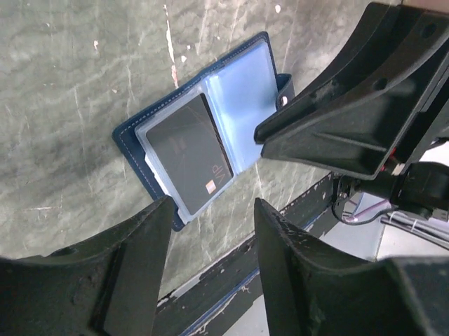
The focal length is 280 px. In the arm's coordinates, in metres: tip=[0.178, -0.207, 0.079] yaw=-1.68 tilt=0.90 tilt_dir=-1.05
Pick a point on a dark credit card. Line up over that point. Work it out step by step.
Dark credit card: pixel (186, 143)
Going straight down, the gripper lands at: (158, 171)
Offset right in the picture: about 0.023 m
Offset up in the picture: about 0.017 m
Picture right, in the arm's axes = (cos(yaw), sin(yaw)) = (cos(-1.68), sin(-1.68)) = (-0.109, -0.994)
Picture up, in the arm's axes = (-sin(yaw), cos(yaw)) = (0.994, -0.109)
Move = offset right * picture right + offset up * picture up = 0.023 * (-0.109, -0.994) + 0.017 * (0.994, -0.109) = (0.014, -0.025) m
Goal = tip + move = (0.178, -0.207) + (0.014, -0.025) = (0.192, -0.232) m
Length of the move = sqrt(0.014^2 + (-0.025)^2) = 0.029 m
Lined up already (within 0.02 m)? 0.029 >= 0.02, so no
